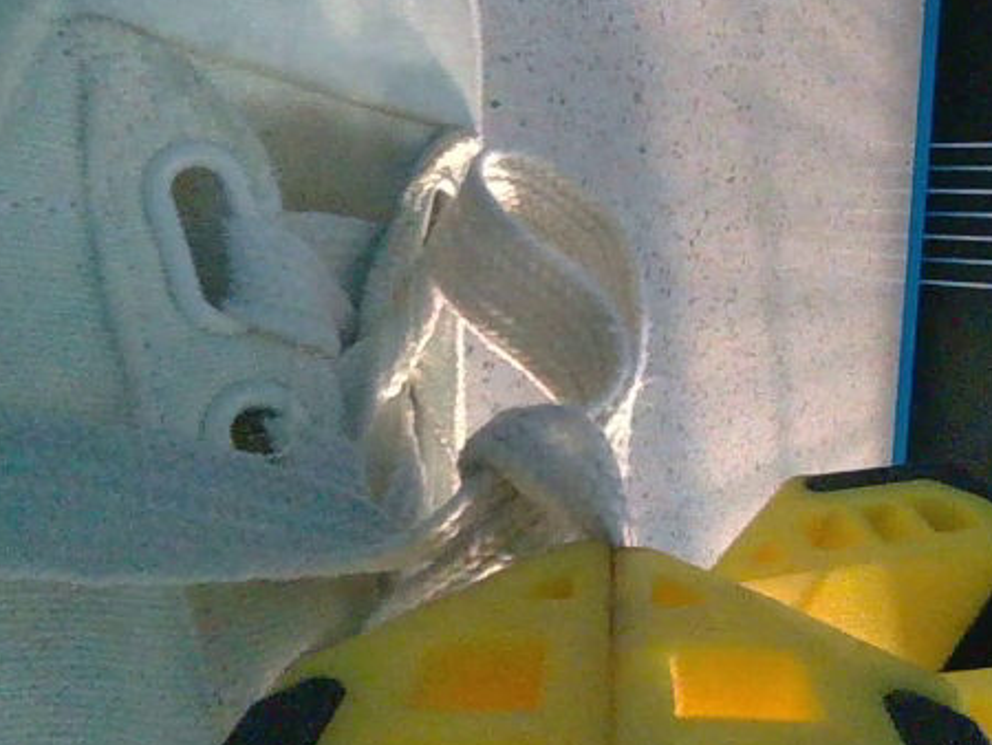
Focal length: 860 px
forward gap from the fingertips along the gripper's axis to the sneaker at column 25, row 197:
1.9 cm.
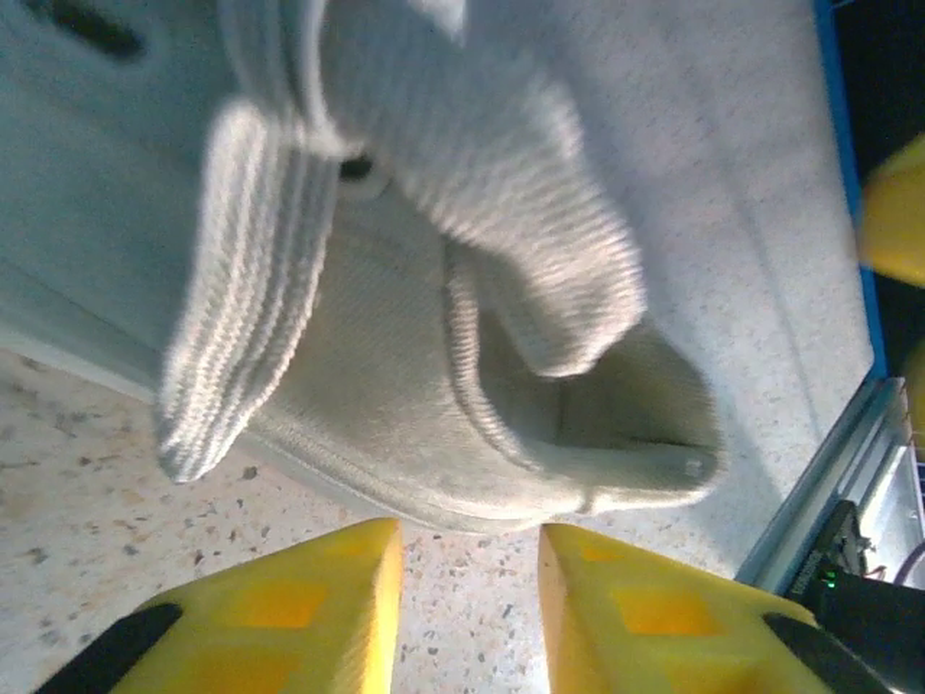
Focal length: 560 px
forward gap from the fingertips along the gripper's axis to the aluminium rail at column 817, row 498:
25.5 cm.
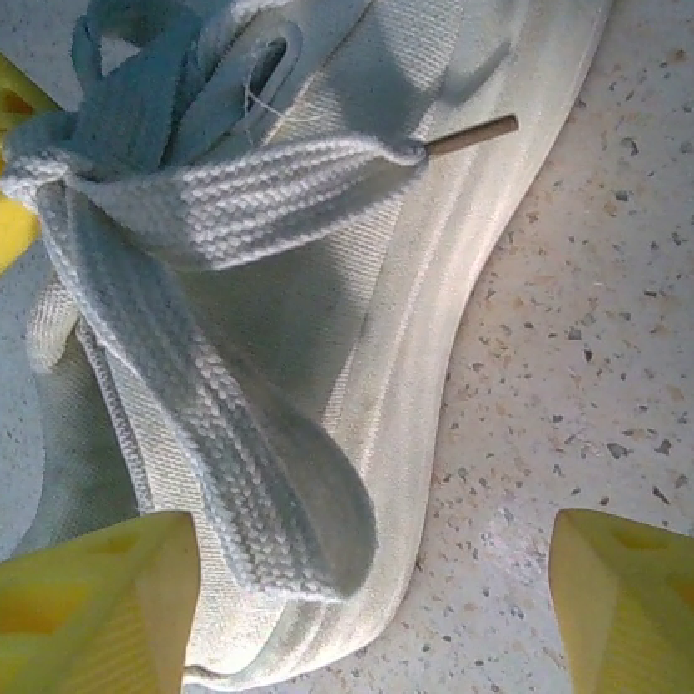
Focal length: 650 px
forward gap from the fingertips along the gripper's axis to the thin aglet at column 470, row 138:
5.4 cm.
